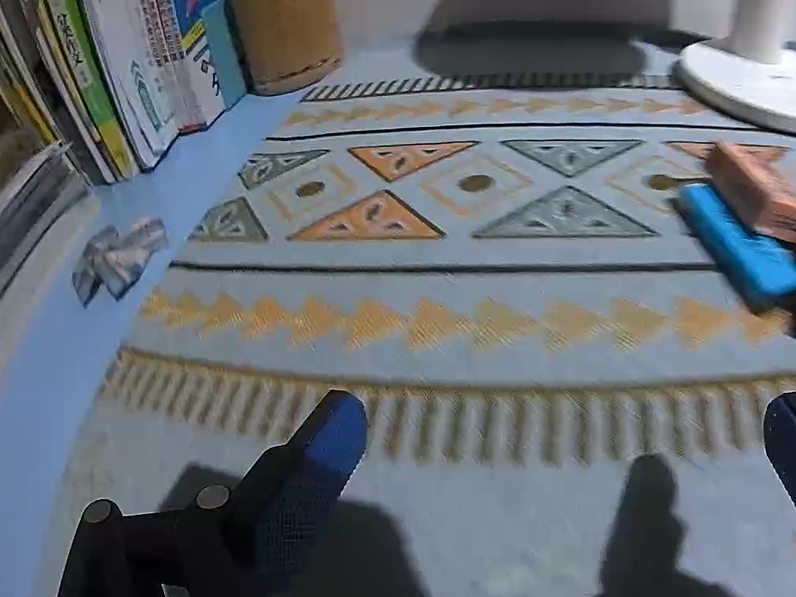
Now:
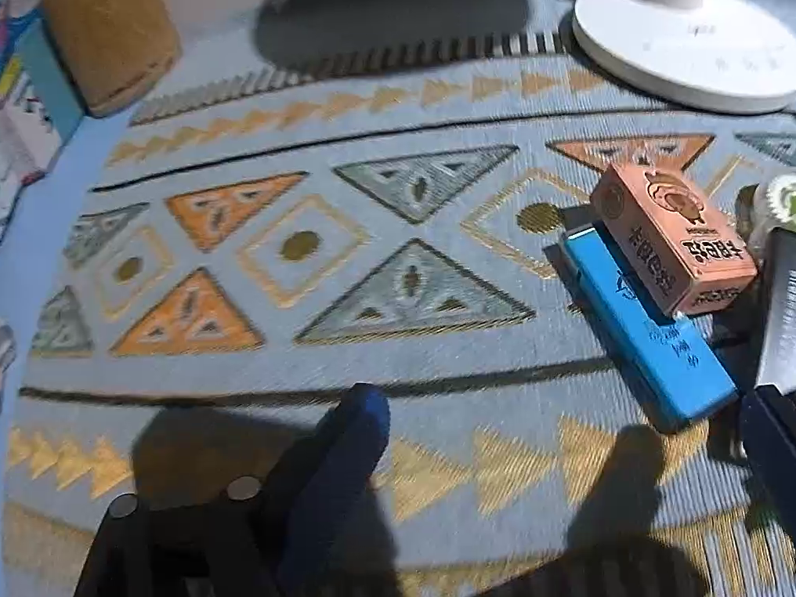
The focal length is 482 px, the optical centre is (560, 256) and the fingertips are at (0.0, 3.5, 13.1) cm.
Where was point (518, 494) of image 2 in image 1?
[646, 340]
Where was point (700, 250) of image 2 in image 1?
[779, 189]
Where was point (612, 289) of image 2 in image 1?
[716, 216]
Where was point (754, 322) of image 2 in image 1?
out of view
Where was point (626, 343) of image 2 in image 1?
[727, 254]
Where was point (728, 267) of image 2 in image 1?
out of view
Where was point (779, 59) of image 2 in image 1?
out of view
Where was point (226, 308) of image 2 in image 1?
[409, 215]
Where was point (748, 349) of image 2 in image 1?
out of view
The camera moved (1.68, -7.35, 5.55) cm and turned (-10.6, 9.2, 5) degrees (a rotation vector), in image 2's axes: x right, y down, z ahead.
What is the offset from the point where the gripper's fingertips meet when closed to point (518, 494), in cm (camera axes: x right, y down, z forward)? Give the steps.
Match in image 1: (646, 340)
Lens distortion: too large to triangulate
Depth: about 12.9 cm
Right of the camera: about -1.2 cm
Down from the camera: about 7.0 cm
Offset = (right, down, depth) - fingertips = (-1.2, 7.0, 12.9) - (0.0, 3.5, 13.1) = (-1.2, 3.5, -0.2) cm
Is that point where the fingertips would close? no
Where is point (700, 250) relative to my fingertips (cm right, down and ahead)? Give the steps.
Match in image 1: (779, 189)
Lens distortion: noticeable, but triangulation still works here
Without the rotation = (779, 189) rotated by (10.6, -9.2, -5) degrees = (689, 86)
Shift in y = 86 - 250 = -164 px
Pixels from centre = 86 - 256 = -170 px
Depth = (focal length * move down - pixels from centre * move ahead) / shift = (482 * (-7.35) - (-170) * 5.55) / (-164) = (-3542.7 - (-943.5)) / (-164) = -2599.2 / (-164) = 15.8 cm
Right of the camera = (x - centre x) * depth / focal length = (700 - 560) * 15.8 / 482 = 4.6 cm
Down from the camera = (y - centre y) * depth / focal length = (250 - 256) * 15.8 / 482 = -0.2 cm
Offset = (right, down, depth) - fingertips = (4.6, -0.2, 15.8) - (0.0, 3.5, 13.1) = (4.6, -3.7, 2.7) cm
Is that point where the fingertips would close? no
